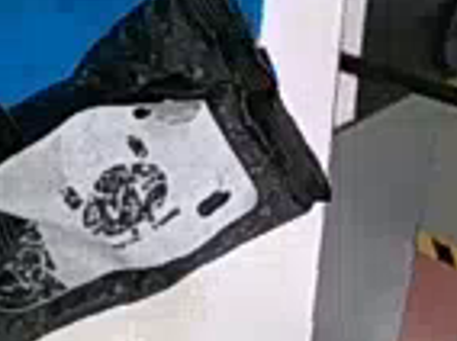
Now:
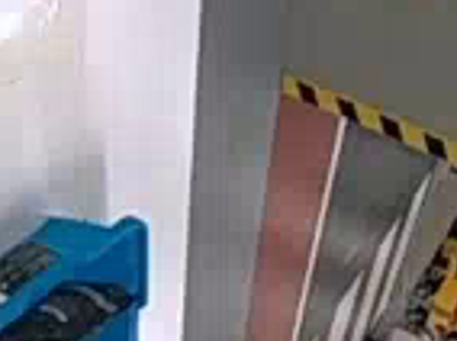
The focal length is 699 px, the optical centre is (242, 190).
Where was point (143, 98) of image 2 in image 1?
[254, 331]
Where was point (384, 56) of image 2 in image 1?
out of view
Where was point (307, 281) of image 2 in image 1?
out of view
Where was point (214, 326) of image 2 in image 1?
out of view
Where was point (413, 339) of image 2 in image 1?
out of view
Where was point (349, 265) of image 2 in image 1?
out of view
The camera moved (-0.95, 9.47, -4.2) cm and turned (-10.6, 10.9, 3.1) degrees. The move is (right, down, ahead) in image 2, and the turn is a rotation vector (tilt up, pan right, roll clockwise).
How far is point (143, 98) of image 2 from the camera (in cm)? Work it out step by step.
Same point in image 1: (254, 331)
Lens distortion: small
Without the rotation = (254, 331) rotated by (10.6, -10.9, -3.1) degrees = (125, 203)
Shift in y = 203 − 98 = 105 px
Pixels from centre = 203 − 190 = 13 px
Depth = (focal length × move down − pixels from centre × move ahead) ÷ shift = (699 × 9.47 − 13 × (-4.2)) ÷ 105 = (6619.53 − (-54.6)) ÷ 105 = 6674.13 ÷ 105 = 63.6 cm
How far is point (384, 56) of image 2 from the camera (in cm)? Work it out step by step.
Same point in image 1: out of view, so can't triangulate
Estimated depth ≈ 259.5 cm
